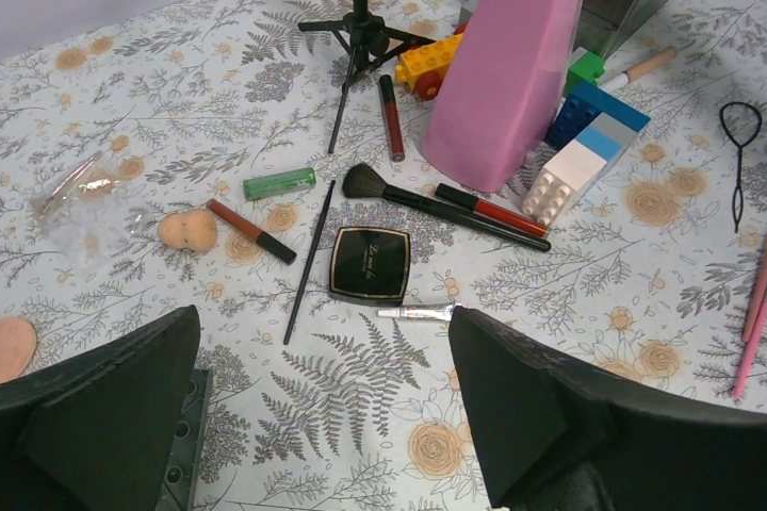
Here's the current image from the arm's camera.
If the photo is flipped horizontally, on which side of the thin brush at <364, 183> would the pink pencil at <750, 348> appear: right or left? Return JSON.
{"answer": "left"}

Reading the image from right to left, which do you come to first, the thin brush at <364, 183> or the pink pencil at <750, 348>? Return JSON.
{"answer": "the pink pencil"}

